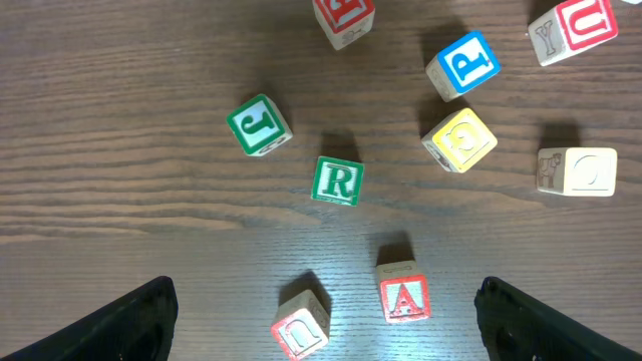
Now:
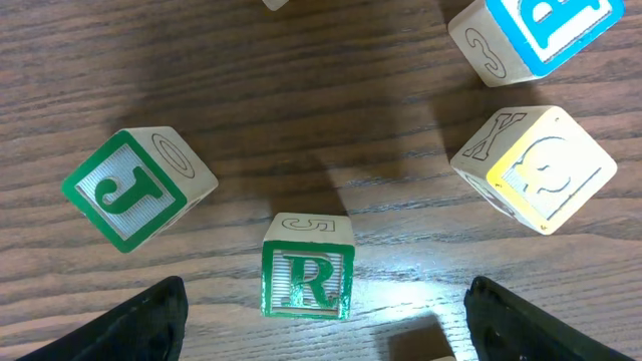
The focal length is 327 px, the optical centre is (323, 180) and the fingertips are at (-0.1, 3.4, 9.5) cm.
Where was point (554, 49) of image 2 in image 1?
[467, 82]
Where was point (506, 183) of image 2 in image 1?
[442, 142]
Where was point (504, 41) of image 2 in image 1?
[445, 76]
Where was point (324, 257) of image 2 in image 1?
[347, 169]
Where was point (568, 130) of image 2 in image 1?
[473, 120]
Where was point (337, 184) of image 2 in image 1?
[357, 144]
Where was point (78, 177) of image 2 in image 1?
[235, 114]
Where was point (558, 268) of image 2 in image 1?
[479, 211]
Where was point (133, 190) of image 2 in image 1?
[260, 123]
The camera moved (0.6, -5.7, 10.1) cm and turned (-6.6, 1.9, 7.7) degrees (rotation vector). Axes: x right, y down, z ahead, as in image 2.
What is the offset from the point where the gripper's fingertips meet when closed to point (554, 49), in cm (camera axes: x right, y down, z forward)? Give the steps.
Match in image 1: (467, 82)
Lens distortion: small
Without the rotation = (467, 82) rotated by (6.6, -1.9, -7.7) degrees = (443, 22)
Shift in x = 443 − 554 = -111 px
Pixels from centre = 443 − 323 = 120 px
Depth = (focal length × move right − pixels from centre × move ahead) ÷ shift = (327 × 0.6 − 120 × 10.1) ÷ (-111) = (196.2 − 1212) ÷ (-111) = -1015.8 ÷ (-111) = 9.2 cm
Right of the camera = (x − centre x) × depth ÷ focal length = (554 − 323) × 9.2 ÷ 327 = 6.5 cm
Down from the camera = (y − centre y) × depth ÷ focal length = (49 − 180) × 9.2 ÷ 327 = -3.7 cm
From the fingertips = (right, down, depth) − fingertips = (6.5, -3.7, 9.2) − (-0.1, 3.4, 9.5) = (6.6, -7.1, -0.3) cm
If I closed now, would that point be between the fingertips? no
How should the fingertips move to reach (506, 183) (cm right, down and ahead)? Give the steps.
Match in image 1: (442, 142)
Lens distortion: small
Without the rotation = (442, 142) rotated by (6.6, -1.9, -7.7) degrees = (424, 89)
Shift in y = 89 − 183 = -94 px
Pixels from centre = 89 − 180 = -91 px
Depth = (focal length × move down − pixels from centre × move ahead) ÷ shift = (327 × (-5.7) − (-91) × 10.1) ÷ (-94) = (-1863.9 − (-919.1)) ÷ (-94) = -944.8 ÷ (-94) = 10.1 cm
Right of the camera = (x − centre x) × depth ÷ focal length = (506 − 323) × 10.1 ÷ 327 = 5.7 cm
Down from the camera = (y − centre y) × depth ÷ focal length = (183 − 180) × 10.1 ÷ 327 = 0.1 cm
From the fingertips = (right, down, depth) − fingertips = (5.7, 0.1, 10.1) − (-0.1, 3.4, 9.5) = (5.8, -3.3, 0.6) cm
If I closed now, would that point be between the fingertips? no
